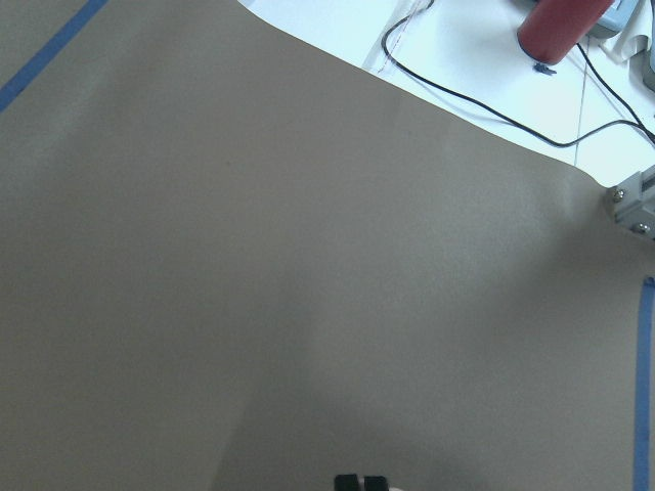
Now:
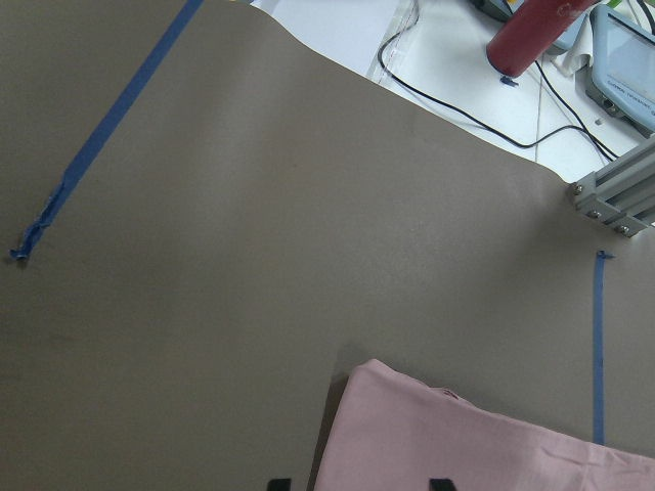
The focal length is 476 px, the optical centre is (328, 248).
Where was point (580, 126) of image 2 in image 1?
[635, 121]
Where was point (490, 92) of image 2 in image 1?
[520, 82]
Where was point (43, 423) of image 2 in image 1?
out of view
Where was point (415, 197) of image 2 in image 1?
[389, 205]
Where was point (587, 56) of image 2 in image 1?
[644, 38]
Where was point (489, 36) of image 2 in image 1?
[521, 17]
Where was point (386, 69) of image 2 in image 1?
[390, 56]
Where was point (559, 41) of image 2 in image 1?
[605, 20]
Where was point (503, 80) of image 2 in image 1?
[536, 68]
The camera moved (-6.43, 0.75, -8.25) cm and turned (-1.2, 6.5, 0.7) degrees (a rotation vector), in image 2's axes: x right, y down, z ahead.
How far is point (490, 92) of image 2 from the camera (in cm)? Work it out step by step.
Match in image 1: (520, 82)
Lens distortion: small
Without the rotation = (520, 82) rotated by (1.2, -6.5, -0.7) degrees = (459, 75)
Disparity in x = 459 - 490 = -31 px
Pixels from centre = 459 - 328 = 131 px
Depth = (focal length * move right - pixels from centre * move ahead) / disparity = (476 * (-6.43) - 131 * (-8.25)) / (-31) = (-3060.68 - (-1080.75)) / (-31) = -1979.93 / (-31) = 63.9 cm
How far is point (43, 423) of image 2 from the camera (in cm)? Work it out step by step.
Match in image 1: out of view, so can't triangulate
Estimated depth ~ 23.2 cm
